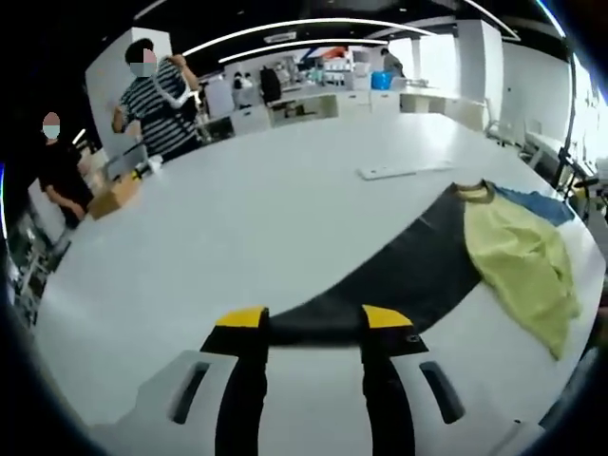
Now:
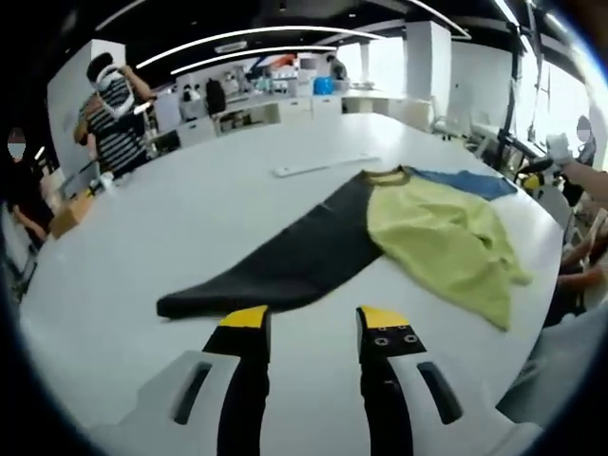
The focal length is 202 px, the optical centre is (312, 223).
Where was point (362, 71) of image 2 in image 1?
[414, 67]
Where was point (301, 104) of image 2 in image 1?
[359, 98]
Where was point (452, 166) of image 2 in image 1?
[521, 184]
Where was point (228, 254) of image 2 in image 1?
[322, 268]
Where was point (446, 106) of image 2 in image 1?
[499, 111]
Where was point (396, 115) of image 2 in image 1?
[453, 116]
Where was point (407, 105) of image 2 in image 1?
[462, 106]
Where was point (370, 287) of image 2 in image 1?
[470, 315]
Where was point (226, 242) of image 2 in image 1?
[317, 253]
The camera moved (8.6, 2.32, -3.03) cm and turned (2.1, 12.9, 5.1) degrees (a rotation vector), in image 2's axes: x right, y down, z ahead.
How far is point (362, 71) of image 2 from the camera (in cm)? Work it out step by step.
Same point in image 1: (414, 67)
Lens distortion: too large to triangulate
Depth by eye ≈ 418.7 cm
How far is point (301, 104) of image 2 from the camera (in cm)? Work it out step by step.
Same point in image 1: (359, 98)
Lens distortion: too large to triangulate
Depth by eye ≈ 203.9 cm
